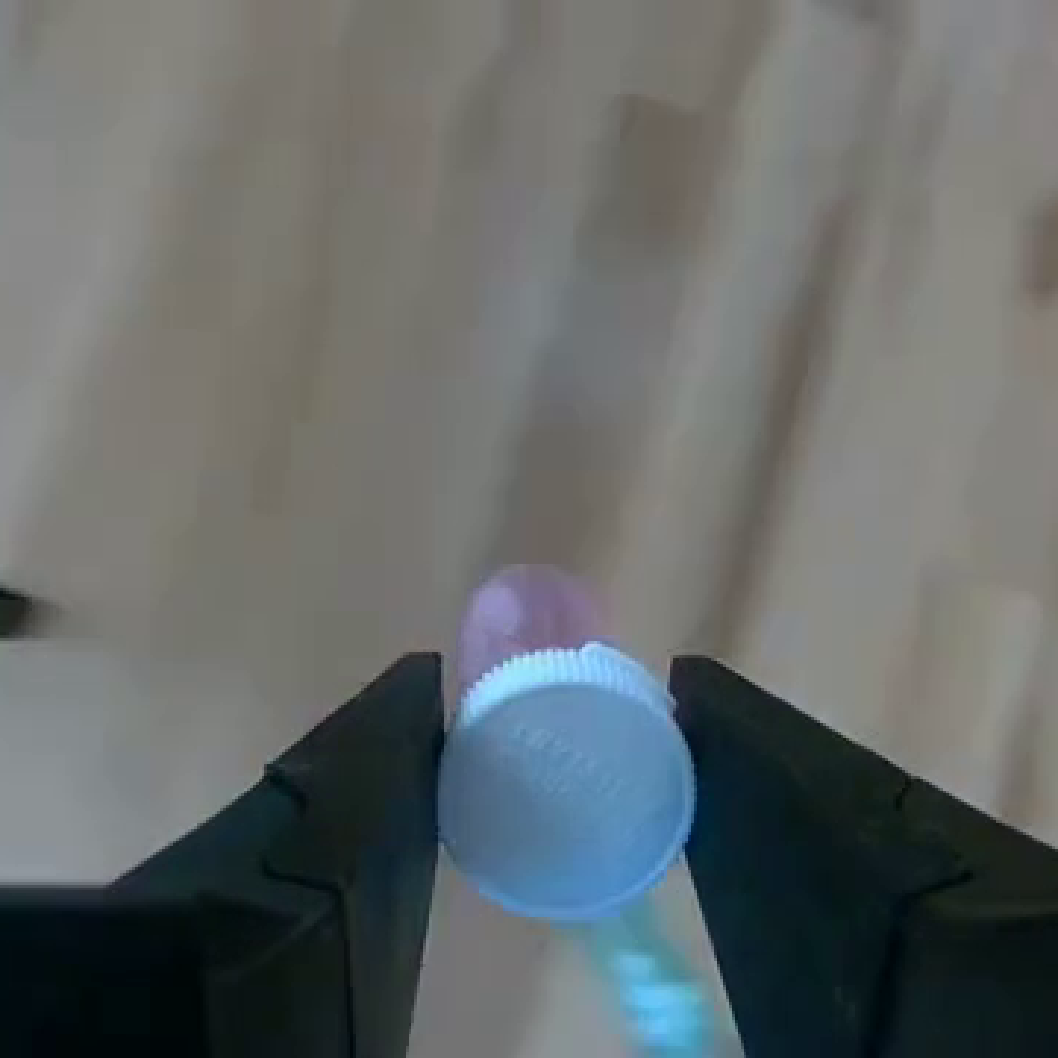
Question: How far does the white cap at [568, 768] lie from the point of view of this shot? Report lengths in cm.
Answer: 8.8 centimetres

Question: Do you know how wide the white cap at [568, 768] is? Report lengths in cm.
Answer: 2.3 centimetres

